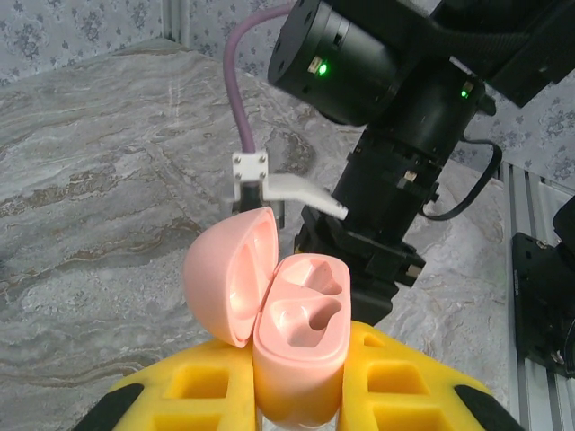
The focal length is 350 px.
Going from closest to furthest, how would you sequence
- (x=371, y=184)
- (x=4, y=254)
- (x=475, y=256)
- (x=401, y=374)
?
1. (x=401, y=374)
2. (x=371, y=184)
3. (x=4, y=254)
4. (x=475, y=256)

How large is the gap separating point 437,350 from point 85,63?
662mm

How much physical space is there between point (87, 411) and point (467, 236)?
0.46 meters

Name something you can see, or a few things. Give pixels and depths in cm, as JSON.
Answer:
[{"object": "salmon-pink charging case", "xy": [301, 350], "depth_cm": 6.8}, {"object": "lid", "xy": [229, 278], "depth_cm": 6.6}]

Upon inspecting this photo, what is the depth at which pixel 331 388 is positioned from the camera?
6.9 centimetres

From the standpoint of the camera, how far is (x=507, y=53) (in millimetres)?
168

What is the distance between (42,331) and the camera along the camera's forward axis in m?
0.27

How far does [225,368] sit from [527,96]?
19.8 cm

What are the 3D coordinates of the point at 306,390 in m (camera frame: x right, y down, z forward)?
(0.003, 0.034, 0.068)

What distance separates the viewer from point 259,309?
0.08m

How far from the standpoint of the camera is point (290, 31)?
0.624 ft

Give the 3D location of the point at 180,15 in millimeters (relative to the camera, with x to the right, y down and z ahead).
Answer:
(-239, -429, 747)

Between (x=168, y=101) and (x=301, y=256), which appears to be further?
(x=168, y=101)

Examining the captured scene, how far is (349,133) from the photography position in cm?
60.1

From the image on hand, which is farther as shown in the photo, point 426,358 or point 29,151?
point 29,151

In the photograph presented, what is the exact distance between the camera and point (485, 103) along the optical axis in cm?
21.6

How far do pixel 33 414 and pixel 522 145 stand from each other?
752mm

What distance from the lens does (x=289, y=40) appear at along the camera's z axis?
0.19 metres
